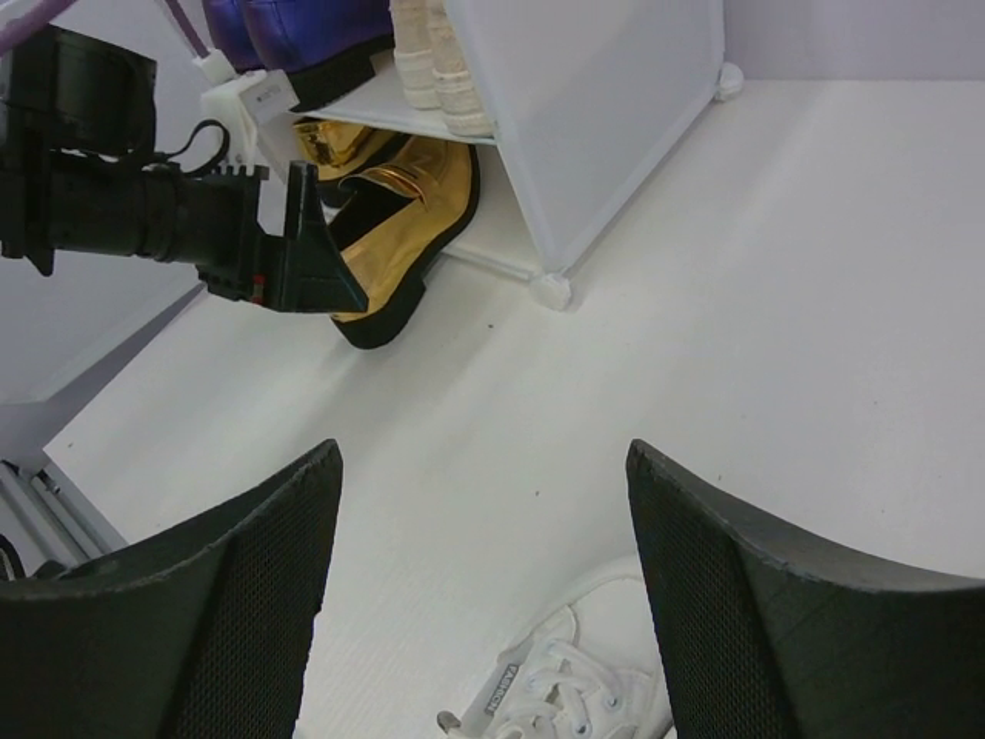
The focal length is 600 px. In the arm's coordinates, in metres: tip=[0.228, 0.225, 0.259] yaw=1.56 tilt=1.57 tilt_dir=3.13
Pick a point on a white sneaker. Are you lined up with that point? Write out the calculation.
White sneaker: pixel (582, 676)
Going straight down, the gripper lands at: (624, 661)
Gap right in the picture ≈ -0.019 m
Gap up in the picture ≈ -0.007 m
Picture right, in the arm's axes = (cos(yaw), sin(yaw)) = (cos(1.56), sin(1.56)) = (0.011, 1.000)
Picture up, in the arm's axes = (-sin(yaw), cos(yaw)) = (-1.000, 0.011)
Move = gap right × picture right + gap up × picture up = -0.019 × (0.011, 1.000) + (-0.007) × (-1.000, 0.011) = (0.007, -0.019) m
New position = tip + move = (0.228, 0.225) + (0.007, -0.019) = (0.235, 0.206) m
Distance to move = √(0.007² + (-0.019)²) = 0.02025 m
Lined up (within 0.02 m)? 0.02025 ≥ 0.02, so no
